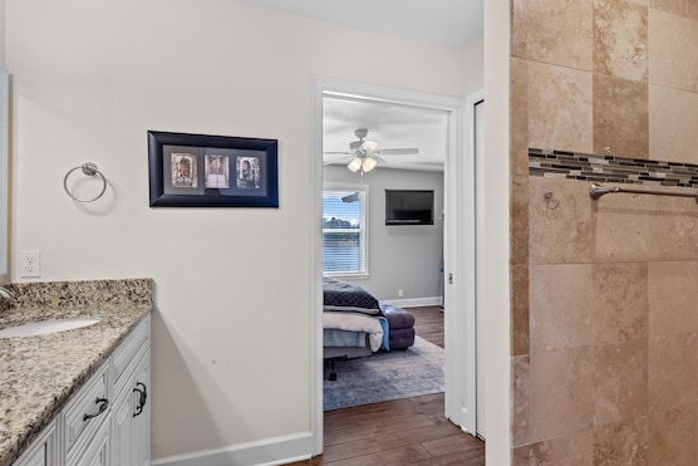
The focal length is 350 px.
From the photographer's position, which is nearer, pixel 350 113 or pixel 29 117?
pixel 29 117

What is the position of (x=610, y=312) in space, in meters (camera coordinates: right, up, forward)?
(0.99, -0.30, 1.32)

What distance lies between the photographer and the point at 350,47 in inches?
86.0

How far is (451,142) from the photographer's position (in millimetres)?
2485

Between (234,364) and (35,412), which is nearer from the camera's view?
(35,412)

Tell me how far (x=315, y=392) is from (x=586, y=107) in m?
1.92

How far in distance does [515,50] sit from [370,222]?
5.10m

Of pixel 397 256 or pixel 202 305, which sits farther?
pixel 397 256

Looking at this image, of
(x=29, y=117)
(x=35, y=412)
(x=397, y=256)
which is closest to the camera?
(x=35, y=412)

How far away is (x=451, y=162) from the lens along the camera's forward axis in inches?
98.0

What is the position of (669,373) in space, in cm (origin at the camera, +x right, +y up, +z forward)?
(131, -58, 143)

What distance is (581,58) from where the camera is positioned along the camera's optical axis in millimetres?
1299

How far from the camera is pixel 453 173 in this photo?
2477mm

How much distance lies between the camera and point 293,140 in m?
2.05

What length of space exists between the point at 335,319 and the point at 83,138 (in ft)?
7.72

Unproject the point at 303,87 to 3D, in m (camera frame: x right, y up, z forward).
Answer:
(-0.27, 0.85, 2.06)

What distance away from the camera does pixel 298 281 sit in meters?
2.05

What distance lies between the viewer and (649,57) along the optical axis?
1416 millimetres

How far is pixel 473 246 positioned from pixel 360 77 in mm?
1325

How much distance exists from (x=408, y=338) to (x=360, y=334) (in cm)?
85

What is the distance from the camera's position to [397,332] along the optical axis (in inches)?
154

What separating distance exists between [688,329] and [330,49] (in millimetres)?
2255

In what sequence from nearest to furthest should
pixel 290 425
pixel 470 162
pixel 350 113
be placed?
pixel 290 425
pixel 470 162
pixel 350 113
